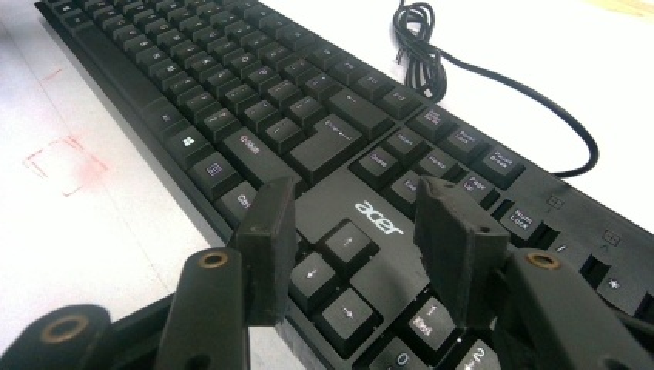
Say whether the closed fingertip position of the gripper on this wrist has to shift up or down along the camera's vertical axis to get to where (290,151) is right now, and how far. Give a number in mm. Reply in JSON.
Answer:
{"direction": "up", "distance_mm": 24}

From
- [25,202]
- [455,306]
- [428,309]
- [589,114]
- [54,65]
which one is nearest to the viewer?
[455,306]

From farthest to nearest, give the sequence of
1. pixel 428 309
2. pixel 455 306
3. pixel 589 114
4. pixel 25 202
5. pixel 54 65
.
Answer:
pixel 54 65 → pixel 589 114 → pixel 25 202 → pixel 428 309 → pixel 455 306

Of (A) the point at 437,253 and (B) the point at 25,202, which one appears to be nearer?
(A) the point at 437,253

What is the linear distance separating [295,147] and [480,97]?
5.08 inches

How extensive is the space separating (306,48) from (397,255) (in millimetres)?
144

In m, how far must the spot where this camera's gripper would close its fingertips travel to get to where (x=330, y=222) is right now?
0.03

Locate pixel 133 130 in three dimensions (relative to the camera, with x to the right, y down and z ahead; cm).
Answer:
(-11.2, -3.2, 19.4)

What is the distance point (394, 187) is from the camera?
0.14 meters

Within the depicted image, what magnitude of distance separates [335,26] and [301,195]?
0.574 ft

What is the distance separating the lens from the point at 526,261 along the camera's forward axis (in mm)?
66

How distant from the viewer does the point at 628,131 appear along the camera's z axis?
0.20 metres

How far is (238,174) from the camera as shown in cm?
15.2

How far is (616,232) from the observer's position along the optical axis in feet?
0.44

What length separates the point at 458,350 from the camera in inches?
4.29

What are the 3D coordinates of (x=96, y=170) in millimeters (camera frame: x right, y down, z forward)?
(-123, -8, 178)

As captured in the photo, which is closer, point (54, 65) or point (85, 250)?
point (85, 250)

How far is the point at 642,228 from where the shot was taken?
134mm

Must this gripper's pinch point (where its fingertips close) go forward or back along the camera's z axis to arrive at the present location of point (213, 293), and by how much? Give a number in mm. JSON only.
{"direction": "back", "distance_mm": 53}

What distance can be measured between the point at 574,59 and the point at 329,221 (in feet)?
0.76

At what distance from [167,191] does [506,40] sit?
26.2 centimetres

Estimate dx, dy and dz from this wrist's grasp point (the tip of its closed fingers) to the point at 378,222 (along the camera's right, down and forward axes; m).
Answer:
(0.013, 0.007, 0.027)

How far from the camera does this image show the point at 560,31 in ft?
0.87

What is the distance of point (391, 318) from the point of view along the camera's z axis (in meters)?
0.12

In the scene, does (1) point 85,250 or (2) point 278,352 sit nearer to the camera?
(2) point 278,352

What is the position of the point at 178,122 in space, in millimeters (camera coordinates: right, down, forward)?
(-76, -32, 172)

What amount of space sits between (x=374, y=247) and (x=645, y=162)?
0.554 feet
